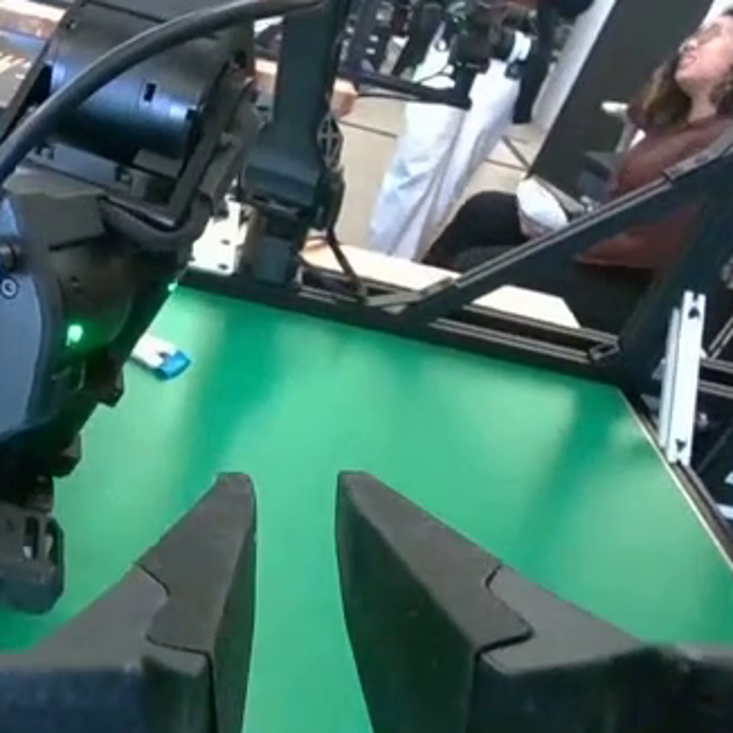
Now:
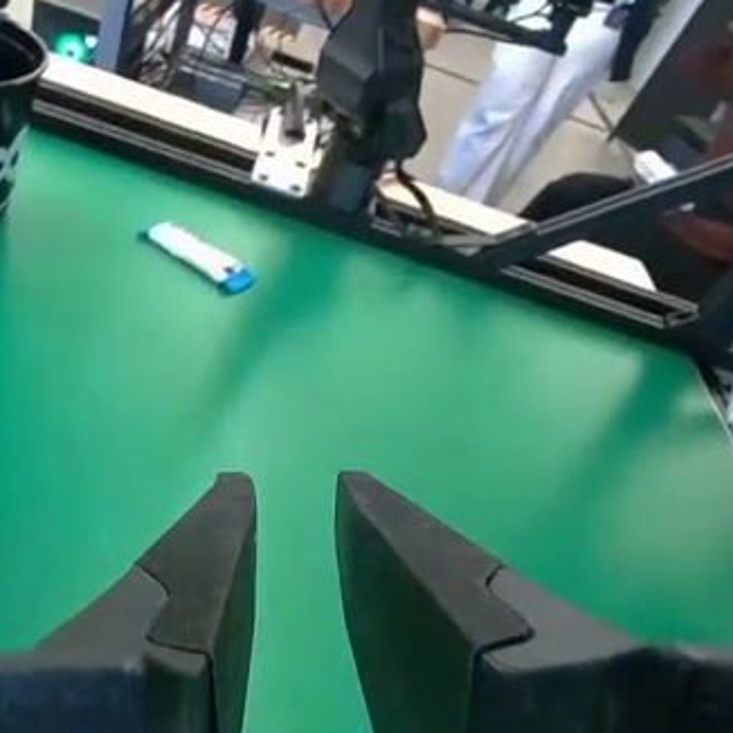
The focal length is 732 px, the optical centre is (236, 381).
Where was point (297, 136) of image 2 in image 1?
[221, 214]
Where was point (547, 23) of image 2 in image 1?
[450, 82]
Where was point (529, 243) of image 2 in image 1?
[452, 296]
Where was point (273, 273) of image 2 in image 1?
[207, 352]
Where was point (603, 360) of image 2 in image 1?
[537, 400]
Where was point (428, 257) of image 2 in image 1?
[357, 319]
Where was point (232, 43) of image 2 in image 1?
hidden
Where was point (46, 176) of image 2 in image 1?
out of view
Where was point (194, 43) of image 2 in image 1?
hidden
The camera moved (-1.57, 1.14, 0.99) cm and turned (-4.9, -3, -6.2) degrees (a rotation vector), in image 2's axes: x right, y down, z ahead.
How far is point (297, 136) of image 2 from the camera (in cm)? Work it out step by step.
Match in image 1: (221, 214)
Lens distortion: small
Corrected for the turn = (221, 214) rotated by (4.9, 3, 6.2) degrees = (281, 148)
Shift in x = 281 − 297 = -16 px
Pixels from centre = 281 − 236 = 45 px
Depth = (focal length × move right − pixels from centre × move ahead) ÷ shift = (732 × (-1.57) − 45 × 0.99) ÷ (-16) = (-1149.24 − 44.55) ÷ (-16) = -1193.79 ÷ (-16) = 74.6 cm
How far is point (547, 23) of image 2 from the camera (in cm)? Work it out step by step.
Match in image 1: (450, 82)
Lens distortion: small
Corrected for the turn = (450, 82) rotated by (4.9, 3, 6.2) degrees = (538, 29)
Shift in x = 538 − 547 = -9 px, too small to triangulate
Estimated depth ≈ 157.0 cm
